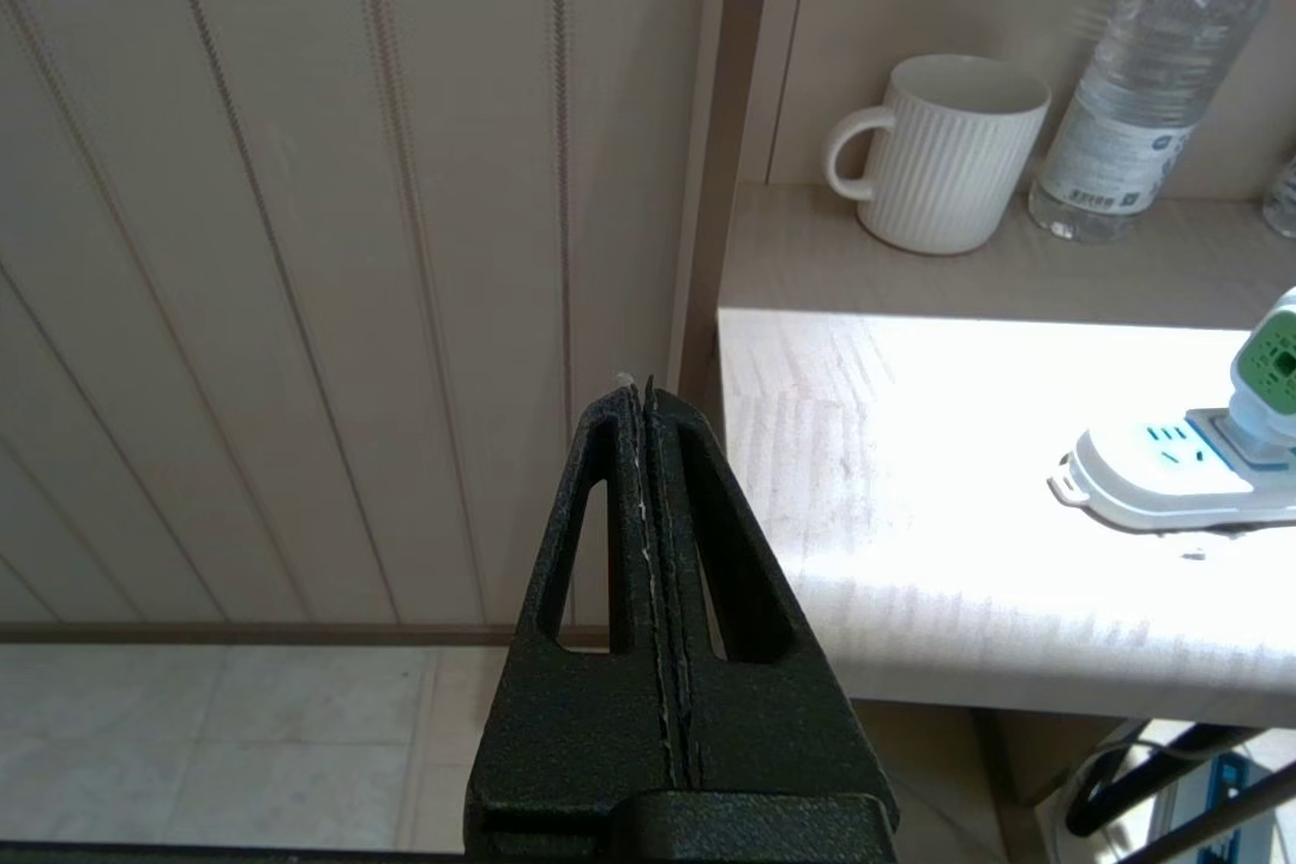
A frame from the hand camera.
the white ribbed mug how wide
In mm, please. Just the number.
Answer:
106
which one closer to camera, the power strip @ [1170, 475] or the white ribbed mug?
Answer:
power strip
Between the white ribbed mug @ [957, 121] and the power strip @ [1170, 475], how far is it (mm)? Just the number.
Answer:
224
